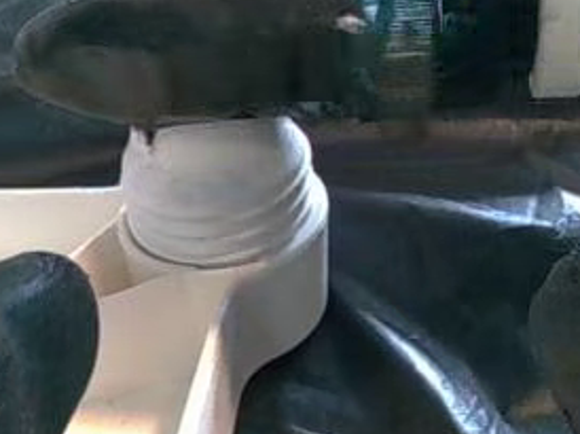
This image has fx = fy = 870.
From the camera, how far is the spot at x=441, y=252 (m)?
0.236
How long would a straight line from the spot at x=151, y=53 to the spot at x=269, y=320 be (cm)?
7.5
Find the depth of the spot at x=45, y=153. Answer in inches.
12.1
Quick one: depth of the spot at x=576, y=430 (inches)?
3.8
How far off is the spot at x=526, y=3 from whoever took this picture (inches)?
6.4
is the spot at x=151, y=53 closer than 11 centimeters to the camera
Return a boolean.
false
